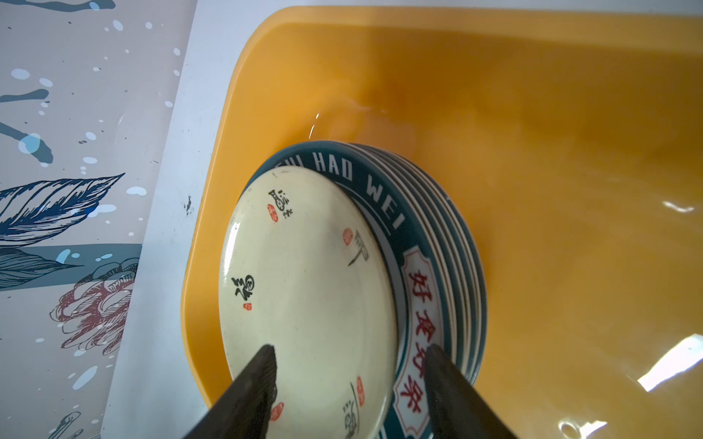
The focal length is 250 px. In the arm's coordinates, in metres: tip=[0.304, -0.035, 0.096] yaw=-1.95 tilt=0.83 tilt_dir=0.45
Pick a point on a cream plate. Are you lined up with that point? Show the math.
Cream plate: at (304, 285)
Going straight down, the gripper lands at: (389, 329)
Offset right in the image ≈ -0.058 m
Offset up in the image ≈ 0.013 m
Image right, in the arm's axes = (cos(yaw), sin(yaw)) = (cos(-1.95), sin(-1.95)) = (-0.370, -0.929)
Image up, in the arm's axes = (-sin(yaw), cos(yaw)) = (0.929, -0.370)
Move = offset right × image right + offset up × image up = -0.058 × (-0.370, -0.929) + 0.013 × (0.929, -0.370) = (0.034, 0.049) m
Goal = tip + move = (0.304, -0.035) + (0.034, 0.049) = (0.338, 0.014) m
Distance to move = √(0.034² + 0.049²) = 0.060 m
Lined up (within 0.02 m)? 0.060 ≥ 0.02, so no
